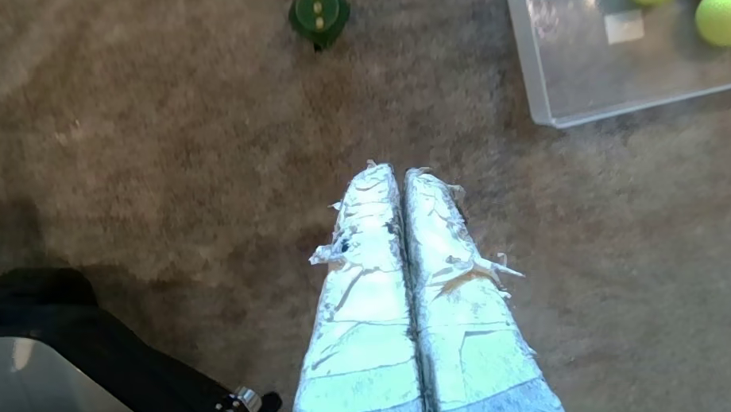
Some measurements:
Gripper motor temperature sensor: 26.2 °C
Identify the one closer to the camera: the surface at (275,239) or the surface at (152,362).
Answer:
The surface at (152,362).
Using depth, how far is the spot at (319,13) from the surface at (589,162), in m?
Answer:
0.342 m.
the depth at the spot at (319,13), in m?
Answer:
0.525 m.
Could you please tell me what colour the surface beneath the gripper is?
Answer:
The surface is brown.
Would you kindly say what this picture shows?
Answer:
The picture shows two gripper fingers wrapped in worn, pale tape above a brown surface, with a clear container and a small green object nearby.
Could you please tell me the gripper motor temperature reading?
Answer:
It is 26.2 °C.
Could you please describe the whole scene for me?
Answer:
Two tape-covered gripper fingers reach in from the bottom, close together, over a mottled brown surface. At the top right is a clear container with yellow-green round items in it, and a dark green object with pale dots sits near the top. A black and grey item is partly visible at the lower left.
